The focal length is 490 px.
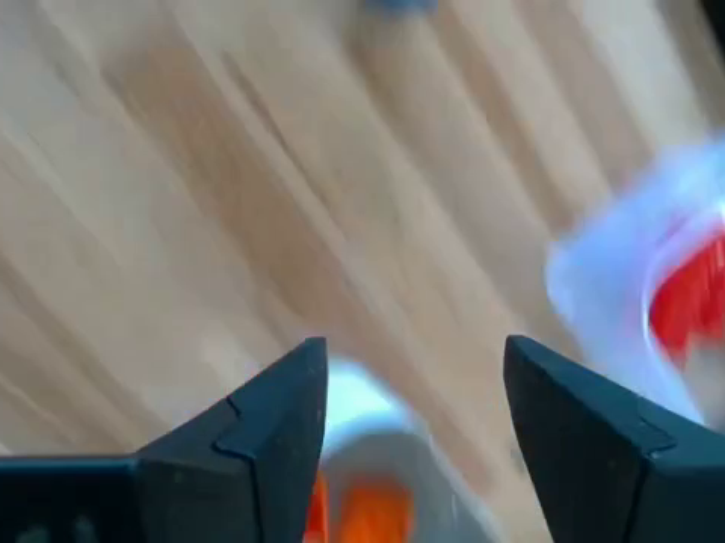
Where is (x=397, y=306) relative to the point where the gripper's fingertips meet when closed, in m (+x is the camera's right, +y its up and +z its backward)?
(0.005, 0.001, -0.140)

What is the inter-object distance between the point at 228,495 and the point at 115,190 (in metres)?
0.195

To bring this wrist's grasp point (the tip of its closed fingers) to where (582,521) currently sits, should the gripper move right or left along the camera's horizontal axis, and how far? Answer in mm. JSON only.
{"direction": "right", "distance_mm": 20}

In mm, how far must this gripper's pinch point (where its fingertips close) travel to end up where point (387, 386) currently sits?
151

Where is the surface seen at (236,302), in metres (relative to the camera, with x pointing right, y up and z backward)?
(-0.060, -0.015, -0.236)

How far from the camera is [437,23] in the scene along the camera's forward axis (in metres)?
0.233

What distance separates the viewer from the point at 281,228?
23.0 centimetres

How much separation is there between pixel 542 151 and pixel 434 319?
0.344ft

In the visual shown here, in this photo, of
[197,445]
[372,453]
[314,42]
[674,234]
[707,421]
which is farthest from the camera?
[707,421]

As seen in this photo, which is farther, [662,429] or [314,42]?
[314,42]

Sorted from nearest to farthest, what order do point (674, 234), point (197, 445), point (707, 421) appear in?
point (197, 445) < point (674, 234) < point (707, 421)

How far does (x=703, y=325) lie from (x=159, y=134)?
0.960 feet

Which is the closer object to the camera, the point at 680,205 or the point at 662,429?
the point at 662,429

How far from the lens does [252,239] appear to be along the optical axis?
0.228 m

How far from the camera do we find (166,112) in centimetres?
21.4

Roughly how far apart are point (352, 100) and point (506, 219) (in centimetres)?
10.0

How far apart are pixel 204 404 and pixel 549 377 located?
0.196 metres

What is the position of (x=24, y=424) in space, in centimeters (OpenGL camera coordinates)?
(-15.1, -6.9, -22.1)

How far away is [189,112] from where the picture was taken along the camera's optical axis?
216mm

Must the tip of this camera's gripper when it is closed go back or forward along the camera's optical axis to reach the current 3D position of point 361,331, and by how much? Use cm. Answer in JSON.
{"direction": "forward", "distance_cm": 13.7}

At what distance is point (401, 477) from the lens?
25.8cm

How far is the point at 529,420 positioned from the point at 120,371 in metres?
0.198

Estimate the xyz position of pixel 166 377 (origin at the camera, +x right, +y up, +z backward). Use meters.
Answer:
(-0.092, -0.050, -0.233)

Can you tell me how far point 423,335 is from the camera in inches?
10.01

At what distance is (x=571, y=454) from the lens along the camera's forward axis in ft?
0.249

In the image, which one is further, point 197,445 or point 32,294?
point 32,294

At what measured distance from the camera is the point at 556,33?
24.6 centimetres
